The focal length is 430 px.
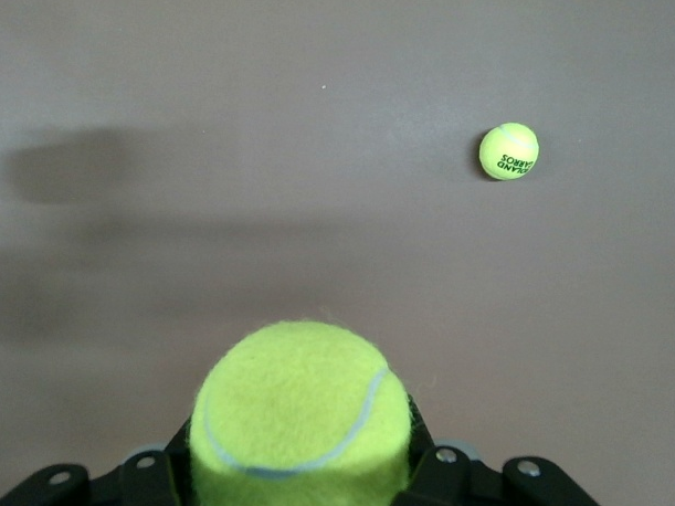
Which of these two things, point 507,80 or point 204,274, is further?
point 204,274

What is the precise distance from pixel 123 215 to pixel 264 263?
0.208 m

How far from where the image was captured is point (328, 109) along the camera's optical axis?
55.8 centimetres

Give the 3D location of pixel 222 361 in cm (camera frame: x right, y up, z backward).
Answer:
(-3.4, -3.3, -12.8)

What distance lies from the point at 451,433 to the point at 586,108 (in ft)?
1.601

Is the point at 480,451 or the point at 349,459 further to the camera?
the point at 480,451

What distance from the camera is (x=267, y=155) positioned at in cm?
57.1

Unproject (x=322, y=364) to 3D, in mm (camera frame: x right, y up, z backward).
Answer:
(-4, -31, -118)

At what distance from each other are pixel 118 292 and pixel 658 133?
2.504 feet

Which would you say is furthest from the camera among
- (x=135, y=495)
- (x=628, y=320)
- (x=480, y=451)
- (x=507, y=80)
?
(x=480, y=451)

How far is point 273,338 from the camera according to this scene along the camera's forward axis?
129mm

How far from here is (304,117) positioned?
56.1 centimetres

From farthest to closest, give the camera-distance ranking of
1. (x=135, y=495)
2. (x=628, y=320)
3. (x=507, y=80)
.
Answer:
(x=628, y=320)
(x=507, y=80)
(x=135, y=495)

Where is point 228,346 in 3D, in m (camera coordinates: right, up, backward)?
(-0.160, -0.137, -0.623)

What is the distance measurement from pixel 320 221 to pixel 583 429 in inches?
19.52

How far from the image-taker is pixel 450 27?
534mm

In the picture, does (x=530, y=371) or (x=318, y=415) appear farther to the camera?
(x=530, y=371)

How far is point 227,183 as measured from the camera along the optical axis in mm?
580

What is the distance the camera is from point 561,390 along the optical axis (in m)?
0.618

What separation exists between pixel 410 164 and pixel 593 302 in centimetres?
32.1

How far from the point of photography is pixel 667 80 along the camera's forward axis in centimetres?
53.6

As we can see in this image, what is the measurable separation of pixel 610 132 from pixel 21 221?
2.658 feet

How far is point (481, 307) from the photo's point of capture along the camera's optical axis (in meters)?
0.599
